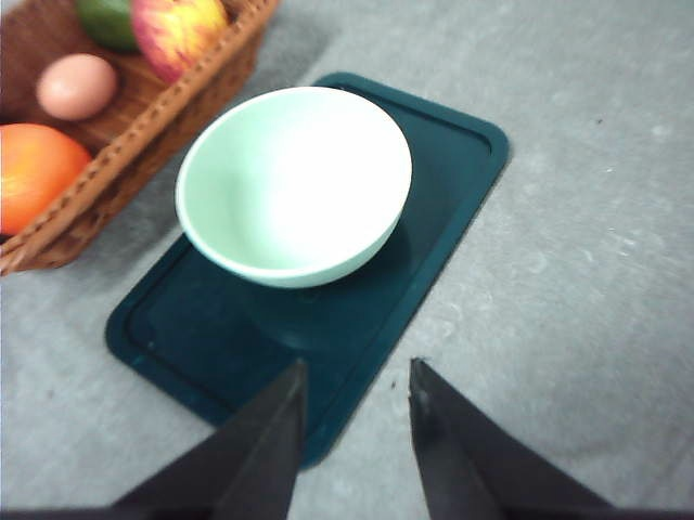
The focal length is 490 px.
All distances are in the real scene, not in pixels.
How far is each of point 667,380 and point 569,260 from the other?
83 mm

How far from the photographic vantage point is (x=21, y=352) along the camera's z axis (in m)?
0.31

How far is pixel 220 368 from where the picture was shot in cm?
28.9

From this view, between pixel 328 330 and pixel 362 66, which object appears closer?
pixel 328 330

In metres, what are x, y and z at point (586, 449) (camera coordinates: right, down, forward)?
(0.118, 0.098, 0.253)

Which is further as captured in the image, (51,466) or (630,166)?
(630,166)

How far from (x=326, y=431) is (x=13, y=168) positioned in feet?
0.79

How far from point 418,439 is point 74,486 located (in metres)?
0.25

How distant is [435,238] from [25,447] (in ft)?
0.89

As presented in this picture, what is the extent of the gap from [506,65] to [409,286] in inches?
8.23

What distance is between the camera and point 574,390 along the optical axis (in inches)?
10.52

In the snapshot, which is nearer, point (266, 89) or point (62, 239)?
point (62, 239)

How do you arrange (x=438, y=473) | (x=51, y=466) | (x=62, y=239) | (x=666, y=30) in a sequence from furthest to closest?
(x=666, y=30), (x=62, y=239), (x=51, y=466), (x=438, y=473)

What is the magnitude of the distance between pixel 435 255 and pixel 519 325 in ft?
0.21

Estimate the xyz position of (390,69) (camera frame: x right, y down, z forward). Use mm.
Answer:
(28, -154, 399)

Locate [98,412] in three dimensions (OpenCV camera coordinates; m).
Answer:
(-0.150, 0.090, 0.287)

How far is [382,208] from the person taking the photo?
300 millimetres

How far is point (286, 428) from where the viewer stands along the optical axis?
0.10m

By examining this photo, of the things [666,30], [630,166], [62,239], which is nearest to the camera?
[62,239]

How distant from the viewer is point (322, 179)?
33.2 cm

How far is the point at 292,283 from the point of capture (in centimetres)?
26.6

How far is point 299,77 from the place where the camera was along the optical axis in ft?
1.33

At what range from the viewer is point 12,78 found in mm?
397
